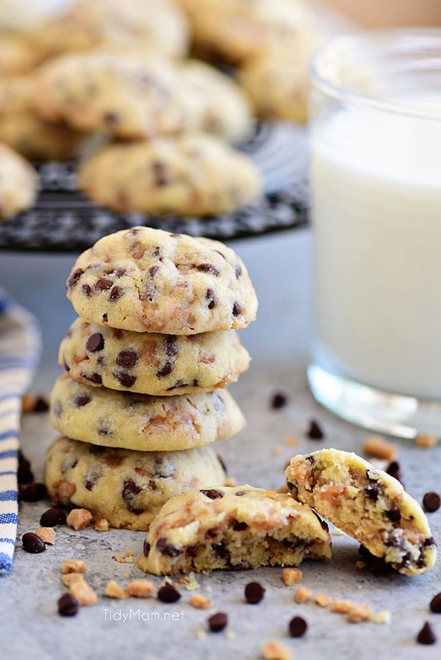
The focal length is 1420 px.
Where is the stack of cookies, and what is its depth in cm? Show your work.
Location: (146, 373)
Edges: (112, 526), (181, 235)
Span in pixels = sqrt((181 - 112)^2 + (526 - 235)^2) = 299 px
Actual span: about 8.4 cm
Distance = focal length * actual span / span in pixels = 1420 * 8.4 / 299 = 39.9 cm
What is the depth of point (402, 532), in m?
0.38
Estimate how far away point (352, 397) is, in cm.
48.5
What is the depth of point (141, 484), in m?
0.41
